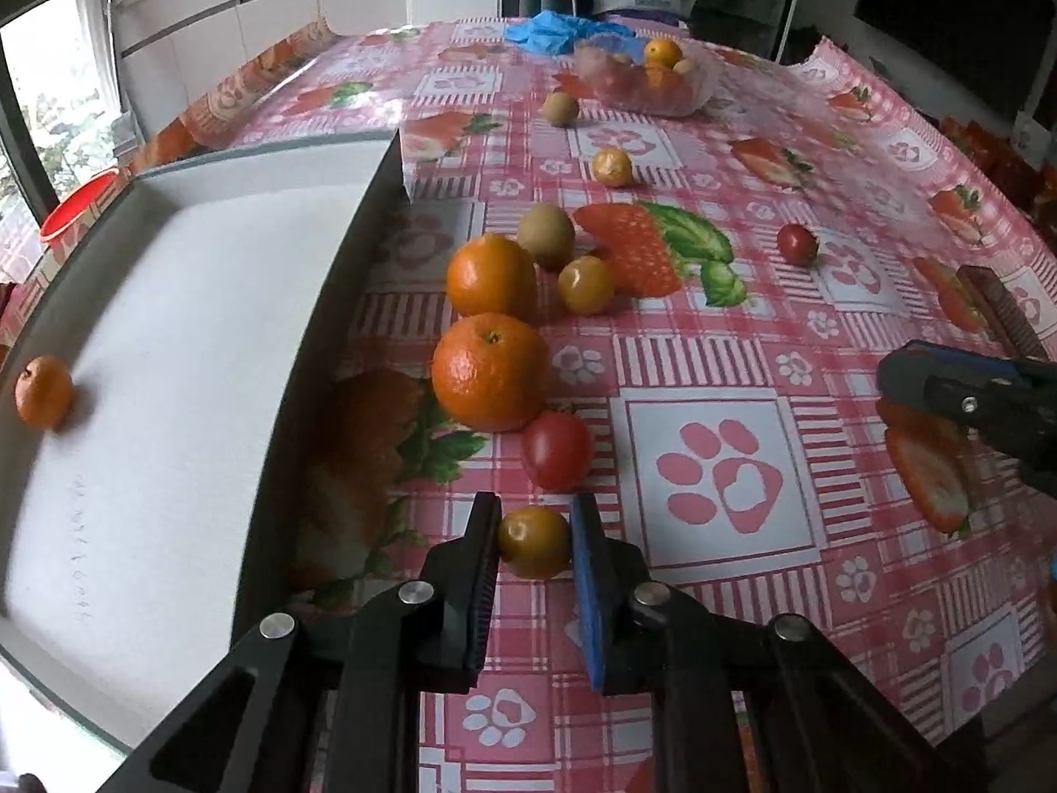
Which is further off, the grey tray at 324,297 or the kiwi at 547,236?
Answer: kiwi
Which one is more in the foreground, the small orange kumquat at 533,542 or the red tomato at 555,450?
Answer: small orange kumquat
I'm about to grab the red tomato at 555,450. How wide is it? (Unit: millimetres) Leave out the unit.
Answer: 22
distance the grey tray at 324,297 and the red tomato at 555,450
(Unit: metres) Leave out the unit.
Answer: 0.096
